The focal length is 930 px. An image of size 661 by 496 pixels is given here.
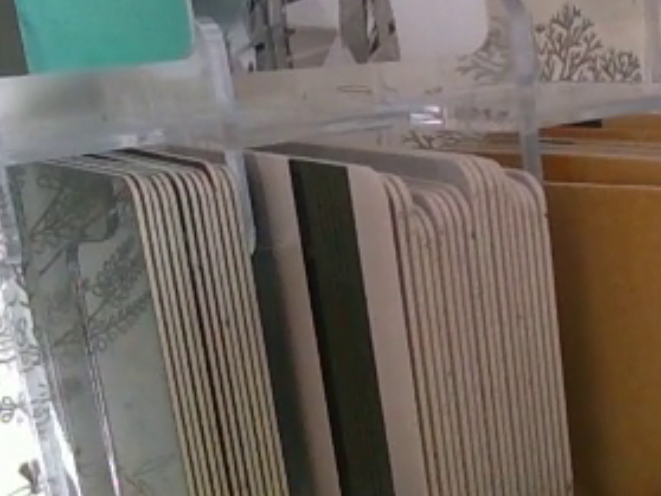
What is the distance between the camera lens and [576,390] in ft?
0.310

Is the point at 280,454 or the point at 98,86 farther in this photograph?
the point at 98,86

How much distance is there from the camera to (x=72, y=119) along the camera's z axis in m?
0.145

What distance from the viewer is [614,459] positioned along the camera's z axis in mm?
93

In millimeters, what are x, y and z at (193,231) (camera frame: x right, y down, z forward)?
(-13, -2, 93)

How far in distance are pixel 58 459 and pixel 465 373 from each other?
0.093 metres

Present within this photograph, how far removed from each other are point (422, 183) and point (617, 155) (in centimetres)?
2.0

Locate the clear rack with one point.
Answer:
[524,88]

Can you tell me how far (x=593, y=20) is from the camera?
168 mm

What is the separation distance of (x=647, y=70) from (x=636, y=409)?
103mm

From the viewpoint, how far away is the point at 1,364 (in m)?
0.152

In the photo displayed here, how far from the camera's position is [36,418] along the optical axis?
6.10 inches

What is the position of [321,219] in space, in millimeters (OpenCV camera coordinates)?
(-1, -3, 88)

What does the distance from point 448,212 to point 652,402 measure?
28mm

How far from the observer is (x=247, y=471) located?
99 mm

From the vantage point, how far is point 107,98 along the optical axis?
0.140 metres
